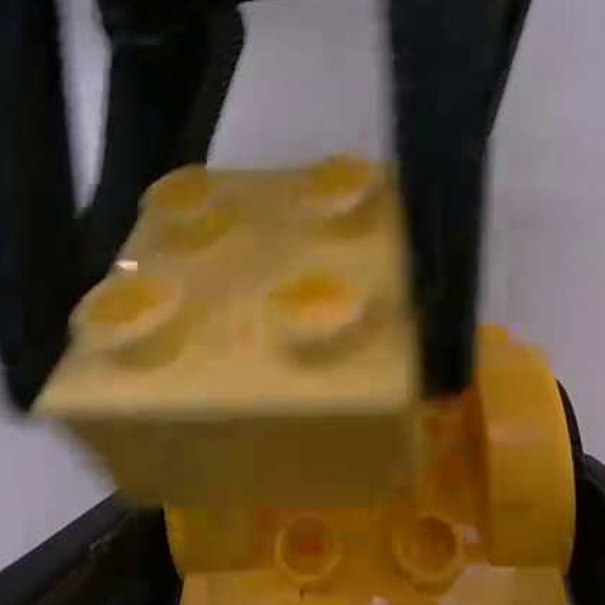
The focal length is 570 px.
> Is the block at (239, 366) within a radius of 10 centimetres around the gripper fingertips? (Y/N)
Y
